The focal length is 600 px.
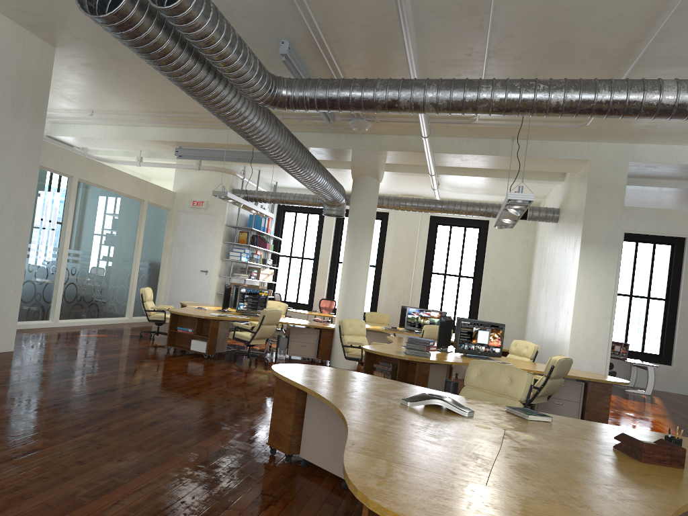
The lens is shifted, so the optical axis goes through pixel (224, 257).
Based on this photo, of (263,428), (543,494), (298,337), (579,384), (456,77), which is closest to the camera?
(543,494)

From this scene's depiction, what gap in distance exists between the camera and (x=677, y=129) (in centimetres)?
867

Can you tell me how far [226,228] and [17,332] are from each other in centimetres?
674

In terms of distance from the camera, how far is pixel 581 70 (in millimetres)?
7075

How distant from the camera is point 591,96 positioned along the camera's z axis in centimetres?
537

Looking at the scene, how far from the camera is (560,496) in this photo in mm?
2555

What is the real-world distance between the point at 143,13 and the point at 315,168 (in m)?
6.16

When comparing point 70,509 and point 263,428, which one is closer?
point 70,509

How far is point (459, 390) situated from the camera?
10437mm

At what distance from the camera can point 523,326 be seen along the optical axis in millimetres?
16181

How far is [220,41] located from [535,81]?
2.99 metres

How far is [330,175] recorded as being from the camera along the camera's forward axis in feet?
38.7

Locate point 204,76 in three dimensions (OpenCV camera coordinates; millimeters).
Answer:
(-205, -1819, 5984)

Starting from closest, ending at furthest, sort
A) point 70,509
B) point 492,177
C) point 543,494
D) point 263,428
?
point 543,494 < point 70,509 < point 263,428 < point 492,177

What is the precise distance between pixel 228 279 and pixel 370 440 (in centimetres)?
1318

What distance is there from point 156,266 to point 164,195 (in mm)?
1889

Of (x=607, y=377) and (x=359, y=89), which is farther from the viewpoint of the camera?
(x=607, y=377)

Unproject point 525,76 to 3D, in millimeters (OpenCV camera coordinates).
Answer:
(3757, -2275, 7459)

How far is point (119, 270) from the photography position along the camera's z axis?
46.2 ft

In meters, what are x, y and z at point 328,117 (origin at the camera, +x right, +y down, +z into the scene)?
(1.70, -2.29, 9.74)

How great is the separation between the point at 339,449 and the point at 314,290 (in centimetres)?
1404

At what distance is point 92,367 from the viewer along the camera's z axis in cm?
813

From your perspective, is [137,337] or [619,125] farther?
[137,337]
